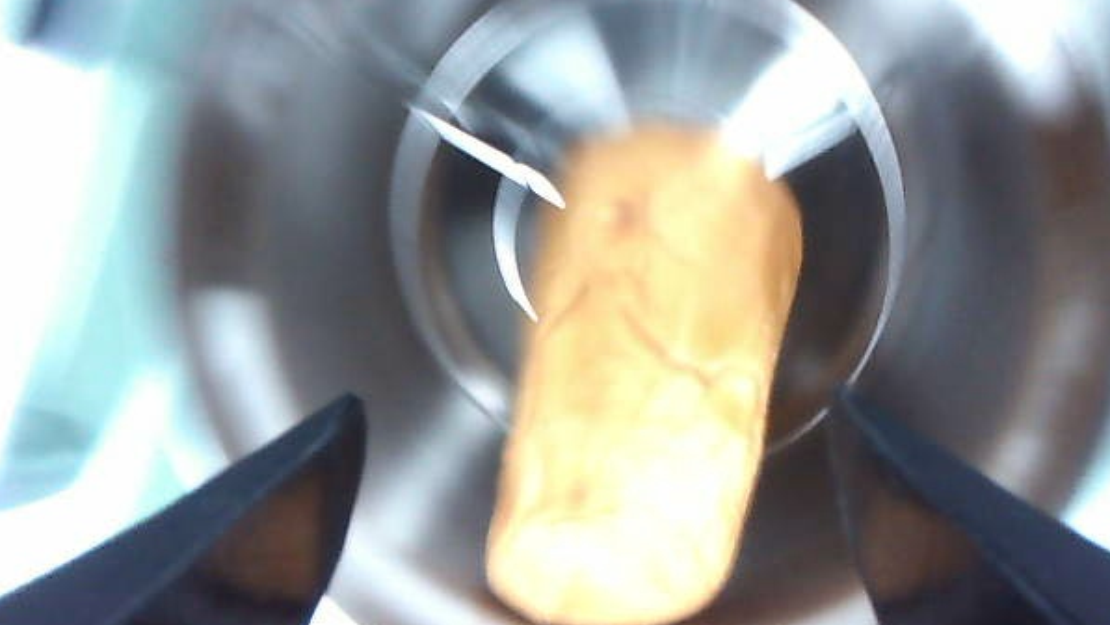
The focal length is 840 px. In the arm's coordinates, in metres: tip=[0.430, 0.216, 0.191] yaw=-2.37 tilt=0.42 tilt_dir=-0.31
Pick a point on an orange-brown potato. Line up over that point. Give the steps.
Orange-brown potato: pixel (646, 391)
Spot straight below the gripper: (624, 392)
Offset right in the picture ≈ 0.004 m
Offset up in the picture ≈ 0.001 m
Picture right, in the arm's axes = (cos(yaw), sin(yaw)) = (cos(-2.37), sin(-2.37)) = (-0.717, -0.697)
Picture up, in the arm's axes = (-sin(yaw), cos(yaw)) = (0.697, -0.717)
Move = offset right × picture right + offset up × picture up = 0.004 × (-0.717, -0.697) + 0.001 × (0.697, -0.717) = (-0.002, -0.004) m
Goal = tip + move = (0.430, 0.216) + (-0.002, -0.004) = (0.428, 0.212) m
Distance to move = √((-0.002)² + (-0.004)²) = 0.004 m
Lined up already (within 0.02 m)? 0.004 < 0.02, so yes
